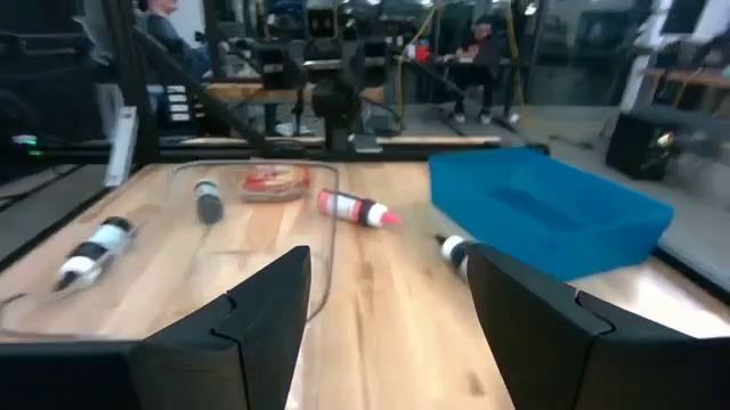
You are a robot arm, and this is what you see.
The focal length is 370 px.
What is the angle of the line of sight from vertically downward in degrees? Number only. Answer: 64
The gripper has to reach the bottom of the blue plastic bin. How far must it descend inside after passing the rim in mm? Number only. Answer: 62
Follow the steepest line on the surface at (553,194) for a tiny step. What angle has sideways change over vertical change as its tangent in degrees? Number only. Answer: 8
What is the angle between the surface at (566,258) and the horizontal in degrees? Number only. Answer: 85
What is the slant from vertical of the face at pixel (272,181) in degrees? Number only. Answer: 84
